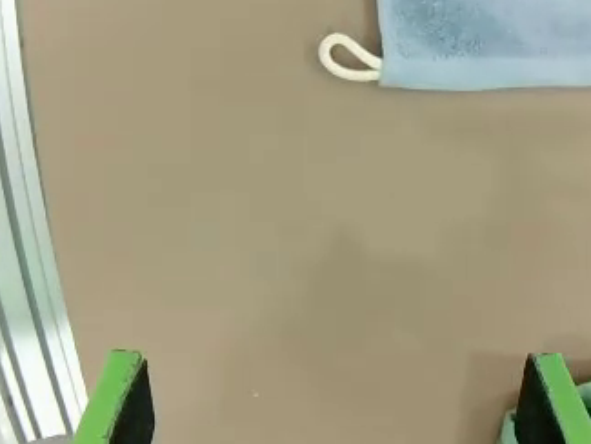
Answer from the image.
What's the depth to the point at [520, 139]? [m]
0.329 meters.
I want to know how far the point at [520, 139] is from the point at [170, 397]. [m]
0.238 meters.
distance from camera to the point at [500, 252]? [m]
0.348 meters.
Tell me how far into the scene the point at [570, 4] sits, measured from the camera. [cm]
30.7 centimeters.
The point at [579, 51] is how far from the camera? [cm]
31.5 centimeters.
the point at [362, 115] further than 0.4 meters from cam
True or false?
False.
